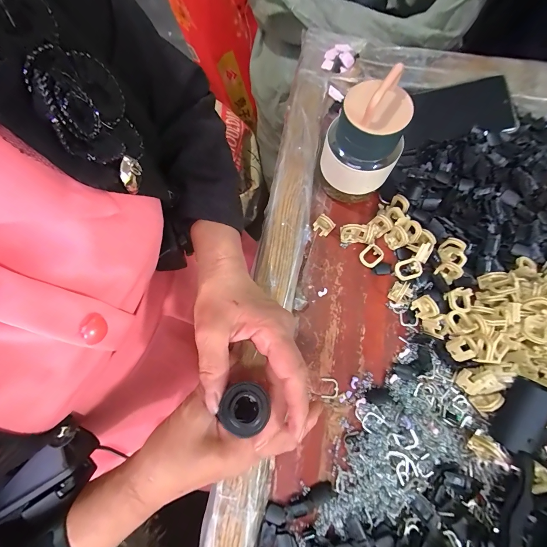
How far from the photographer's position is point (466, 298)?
28.9 cm

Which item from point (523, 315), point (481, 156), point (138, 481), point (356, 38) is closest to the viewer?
point (138, 481)

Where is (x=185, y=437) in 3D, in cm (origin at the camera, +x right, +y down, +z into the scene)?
(-5.9, 11.0, 18.7)

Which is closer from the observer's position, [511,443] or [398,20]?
[511,443]

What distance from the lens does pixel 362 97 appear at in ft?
0.799

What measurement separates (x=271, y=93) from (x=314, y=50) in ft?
0.731

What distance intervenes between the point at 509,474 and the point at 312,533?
0.606 feet

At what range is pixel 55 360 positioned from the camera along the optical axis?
0.143 m

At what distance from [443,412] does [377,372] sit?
6.8cm

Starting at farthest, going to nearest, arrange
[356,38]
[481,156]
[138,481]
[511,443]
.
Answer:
1. [356,38]
2. [481,156]
3. [511,443]
4. [138,481]

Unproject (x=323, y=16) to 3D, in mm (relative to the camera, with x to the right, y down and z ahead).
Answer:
(77, -392, 425)

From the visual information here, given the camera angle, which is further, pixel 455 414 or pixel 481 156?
pixel 481 156

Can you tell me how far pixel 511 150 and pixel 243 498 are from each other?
17.51 inches

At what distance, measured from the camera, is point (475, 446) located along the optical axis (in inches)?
10.03

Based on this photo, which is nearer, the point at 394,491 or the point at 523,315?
the point at 394,491

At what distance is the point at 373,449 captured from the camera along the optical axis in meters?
0.258

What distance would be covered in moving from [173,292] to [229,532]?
0.216 metres

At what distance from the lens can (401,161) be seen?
1.076 ft

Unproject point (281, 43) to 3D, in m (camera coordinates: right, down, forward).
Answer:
(0.016, -0.451, 0.548)

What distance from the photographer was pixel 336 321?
11.86 inches

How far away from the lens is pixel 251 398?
17.2cm

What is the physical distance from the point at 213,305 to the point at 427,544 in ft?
0.888

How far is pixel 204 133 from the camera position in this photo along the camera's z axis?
9.63 inches
